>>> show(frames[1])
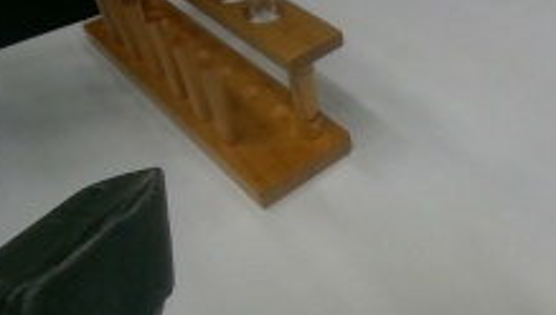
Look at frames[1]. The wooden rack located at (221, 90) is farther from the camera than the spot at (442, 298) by 2 in.
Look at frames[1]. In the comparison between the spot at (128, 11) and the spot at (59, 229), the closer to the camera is the spot at (59, 229).
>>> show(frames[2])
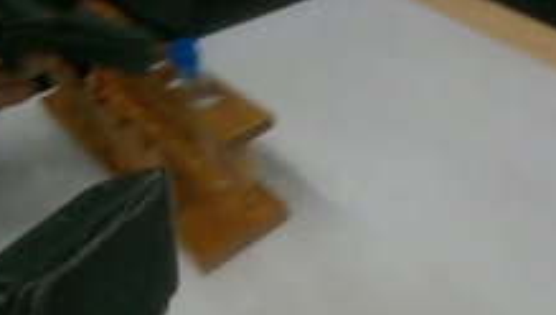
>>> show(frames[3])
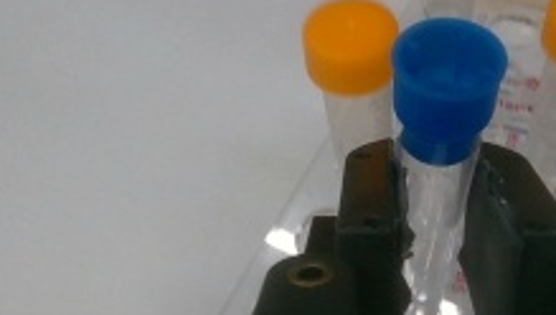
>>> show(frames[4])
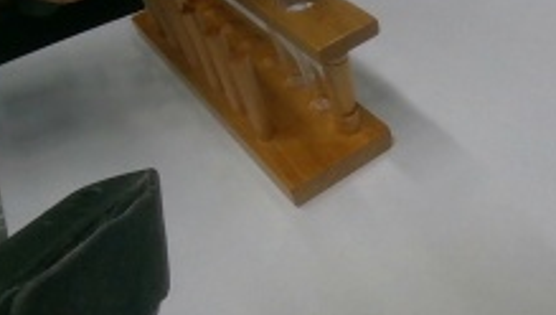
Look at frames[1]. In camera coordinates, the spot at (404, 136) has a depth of 14 in.
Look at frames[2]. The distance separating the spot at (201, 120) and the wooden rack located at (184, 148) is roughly 4 in.
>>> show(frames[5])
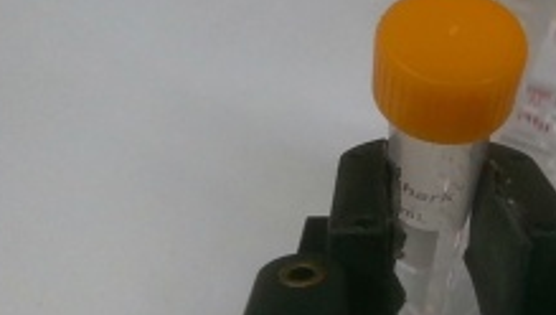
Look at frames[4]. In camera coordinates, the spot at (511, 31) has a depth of 14 in.
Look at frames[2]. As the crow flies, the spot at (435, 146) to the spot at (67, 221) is 14 in.
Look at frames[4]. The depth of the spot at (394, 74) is 14 in.
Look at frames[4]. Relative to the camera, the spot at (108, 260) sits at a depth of 3 in.
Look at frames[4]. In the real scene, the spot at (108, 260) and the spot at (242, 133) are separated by 10 in, point to point.
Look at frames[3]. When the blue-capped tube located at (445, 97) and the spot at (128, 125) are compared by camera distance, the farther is the spot at (128, 125).
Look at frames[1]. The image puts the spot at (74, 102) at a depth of 16 in.
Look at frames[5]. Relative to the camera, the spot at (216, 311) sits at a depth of 7 in.
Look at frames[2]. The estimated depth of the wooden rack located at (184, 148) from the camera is 17 in.
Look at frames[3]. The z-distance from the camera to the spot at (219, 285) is 9 in.
